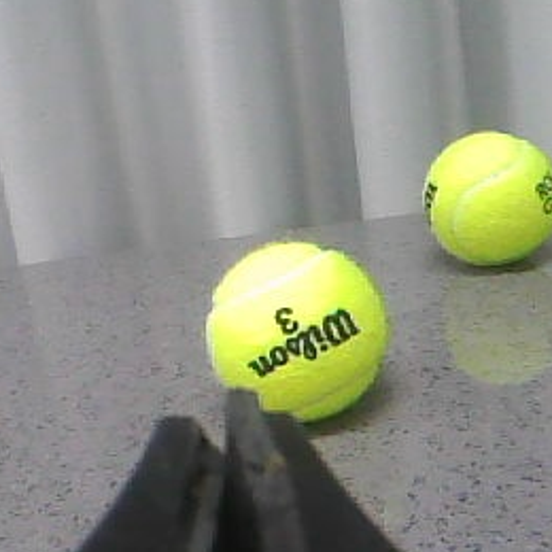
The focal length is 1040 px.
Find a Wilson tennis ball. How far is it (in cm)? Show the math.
Position in the image: (296, 330)
Endpoints: (213, 305), (383, 353)
Size in the image = √((383 − 213)² + (353 − 305)²) = 177 px
True size ≈ 6.4 cm
Depth = focal length × true size / size in the image = 1040 × 6.4 / 177 = 37.6 cm
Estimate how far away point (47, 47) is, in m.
0.653
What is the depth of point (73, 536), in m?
0.342
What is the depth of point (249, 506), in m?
0.100
